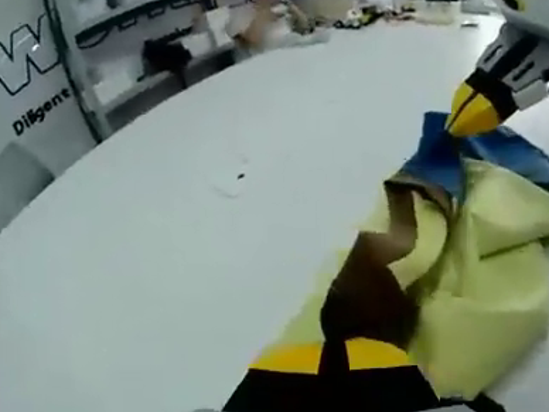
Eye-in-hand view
What's the distance to the white table @ <173, 248> from the camera position?
(a) 30.3 centimeters
(b) 15.8 centimeters
Answer: a
Determine whether the spot at pixel <452, 258> or the spot at pixel <116, 24> is closer to the camera.
(a) the spot at pixel <116, 24>
(b) the spot at pixel <452, 258>
Answer: b
Does the spot at pixel <295, 104> lie farther from the camera than the garment @ <486, 276>?
(a) No
(b) Yes
Answer: b
How far off is the spot at pixel <116, 24> from the spot at pixel <347, 85>?
(a) 134.7 centimeters
(b) 403.9 centimeters
(c) 233.2 centimeters
Answer: c
